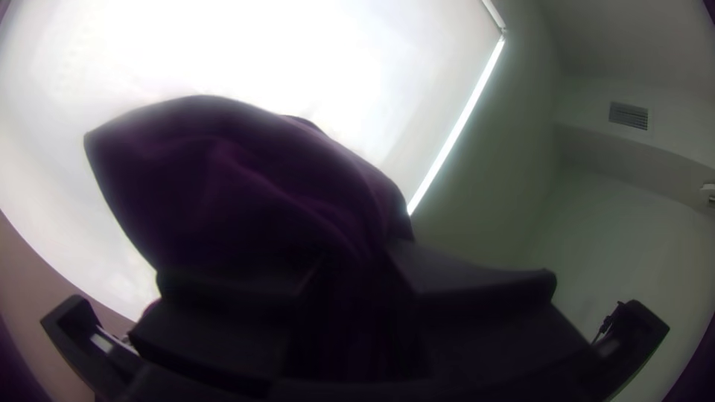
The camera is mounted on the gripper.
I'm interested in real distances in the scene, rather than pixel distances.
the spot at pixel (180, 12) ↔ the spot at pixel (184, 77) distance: 5.9 inches
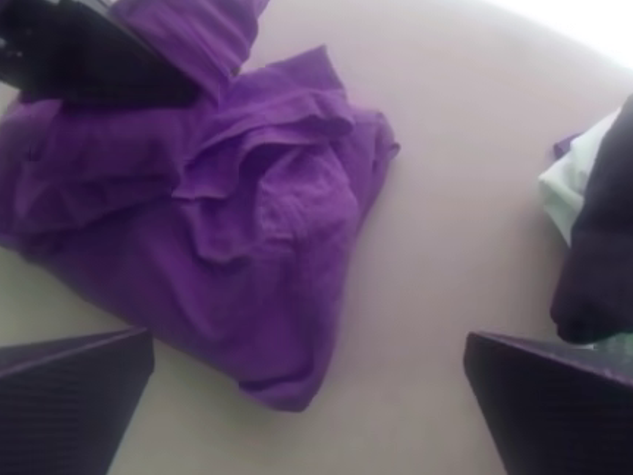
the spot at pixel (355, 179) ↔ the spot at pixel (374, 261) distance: 2.2 inches
